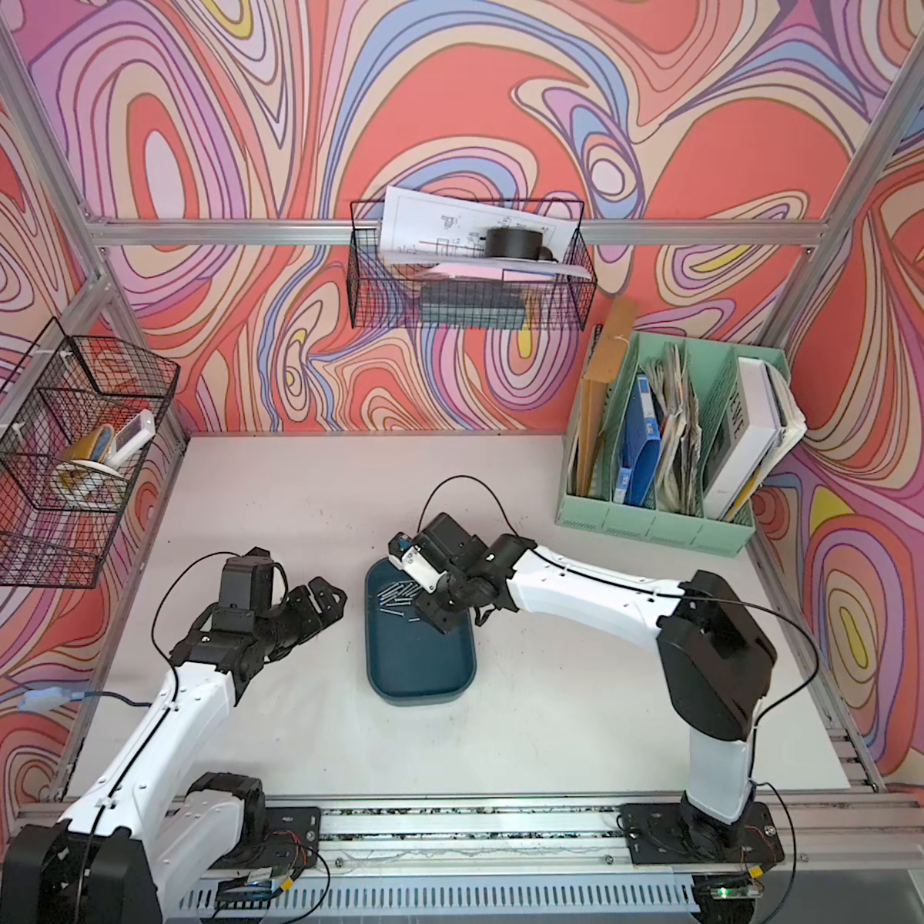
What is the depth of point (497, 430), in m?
1.261
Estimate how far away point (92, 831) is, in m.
0.412
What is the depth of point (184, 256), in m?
0.962
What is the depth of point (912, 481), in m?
0.768
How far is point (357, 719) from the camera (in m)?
0.853
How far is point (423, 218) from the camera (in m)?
0.862
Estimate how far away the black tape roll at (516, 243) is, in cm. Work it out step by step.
Endpoints: (483, 240), (548, 246)
Physical span ≈ 9.6 cm
Span in pixels = √((548 − 483)² + (246 − 240)²) = 65 px
Focal length ≈ 560 px
Distance from the camera = focal length × physical span ÷ span in pixels = 560 × 9.6 ÷ 65 = 82.7 cm
